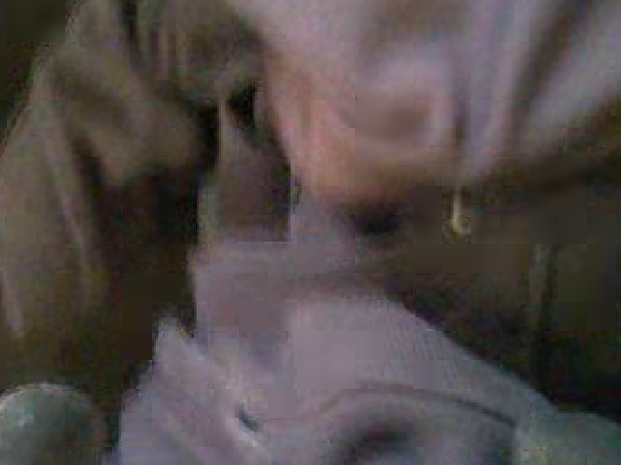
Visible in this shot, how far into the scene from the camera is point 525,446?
0.306ft

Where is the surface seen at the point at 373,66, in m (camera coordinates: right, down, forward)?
(0.009, -0.023, 0.106)

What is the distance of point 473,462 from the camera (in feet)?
0.311

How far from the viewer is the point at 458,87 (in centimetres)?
10.3

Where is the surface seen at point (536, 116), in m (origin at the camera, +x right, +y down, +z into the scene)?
(0.030, -0.015, 0.102)

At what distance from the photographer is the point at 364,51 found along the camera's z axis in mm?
106

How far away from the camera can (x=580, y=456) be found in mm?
84

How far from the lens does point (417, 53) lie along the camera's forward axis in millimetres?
103

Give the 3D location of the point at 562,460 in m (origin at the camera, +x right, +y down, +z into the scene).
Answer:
(0.029, 0.027, 0.087)

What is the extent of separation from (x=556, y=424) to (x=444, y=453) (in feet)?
0.047

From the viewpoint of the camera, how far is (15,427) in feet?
0.249

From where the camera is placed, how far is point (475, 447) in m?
0.096

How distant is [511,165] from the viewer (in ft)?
0.353
